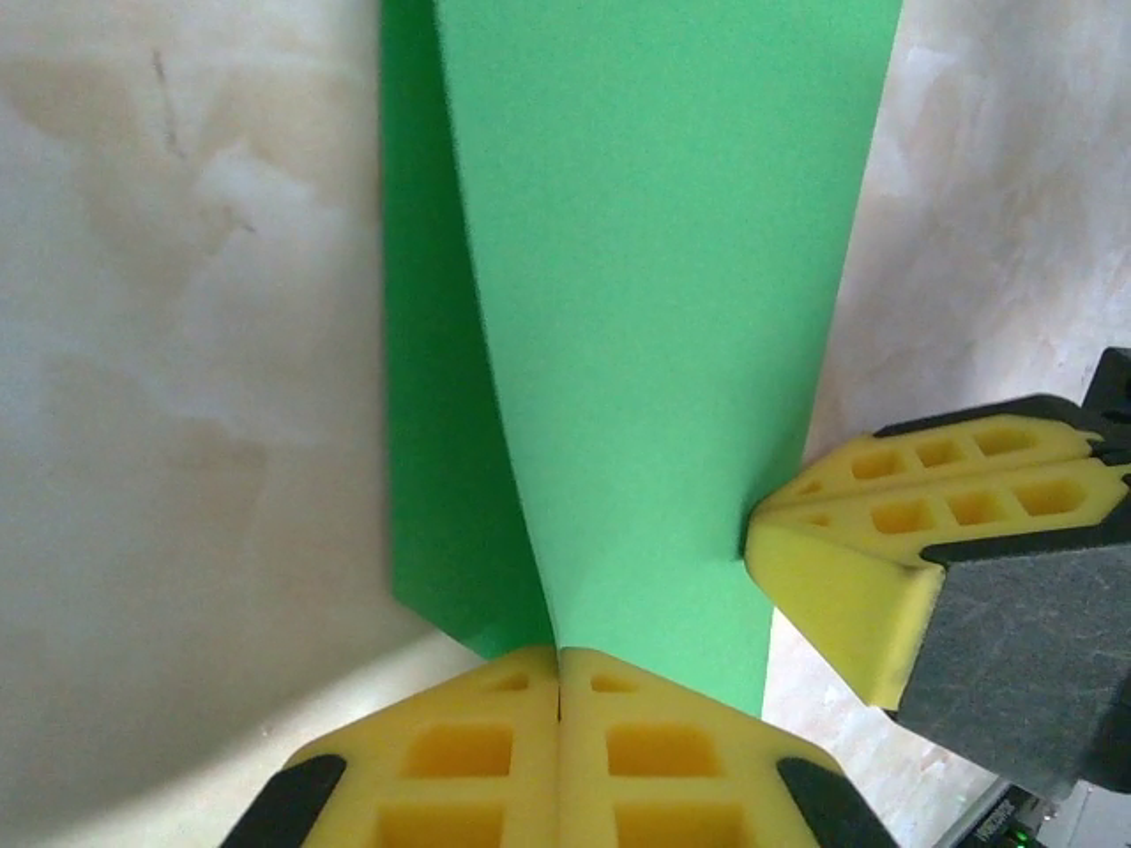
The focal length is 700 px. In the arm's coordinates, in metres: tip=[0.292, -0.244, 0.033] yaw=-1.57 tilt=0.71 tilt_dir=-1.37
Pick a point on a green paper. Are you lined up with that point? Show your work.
Green paper: pixel (665, 151)
Going straight down, the gripper lands at: (489, 628)
Gap right in the image ≈ 0.032 m
Gap up in the image ≈ 0.069 m
Image right, in the arm's axes = (cos(yaw), sin(yaw)) = (cos(-1.57), sin(-1.57)) = (0.001, -1.000)
Image up, in the arm's axes = (-sin(yaw), cos(yaw)) = (1.000, 0.001)
Move = gap right × image right + gap up × image up = 0.032 × (0.001, -1.000) + 0.069 × (1.000, 0.001) = (0.069, -0.032) m
New position = tip + move = (0.292, -0.244) + (0.069, -0.032) = (0.361, -0.276) m
Length of the move = √(0.069² + (-0.032)²) = 0.076 m
Lined up (within 0.02 m)? 0.076 ≥ 0.02, so no
